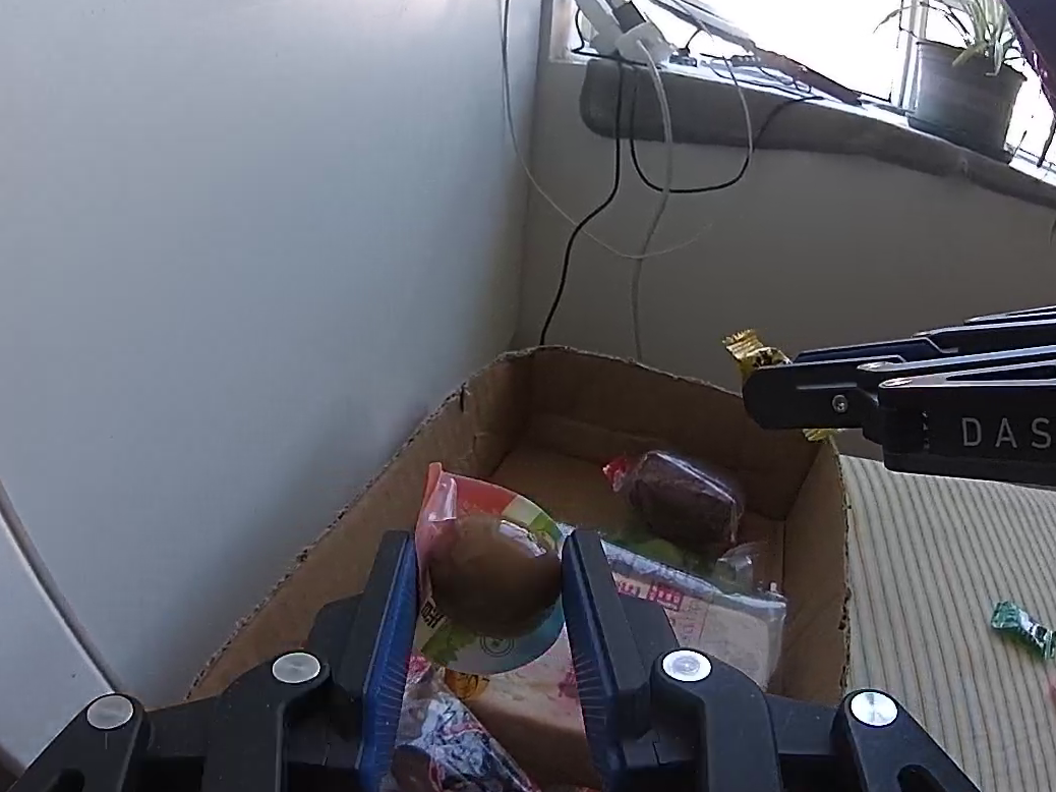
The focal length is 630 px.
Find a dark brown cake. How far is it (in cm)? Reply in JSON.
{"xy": [682, 501], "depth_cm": 26.8}
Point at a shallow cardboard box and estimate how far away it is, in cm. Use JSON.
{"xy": [824, 577], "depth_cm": 21.0}
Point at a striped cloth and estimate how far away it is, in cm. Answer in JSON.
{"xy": [961, 608], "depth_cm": 24.3}
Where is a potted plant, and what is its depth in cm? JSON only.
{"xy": [966, 89], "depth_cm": 48.8}
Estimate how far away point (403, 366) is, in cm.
36.5
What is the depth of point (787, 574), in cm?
25.5
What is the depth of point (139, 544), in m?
0.155
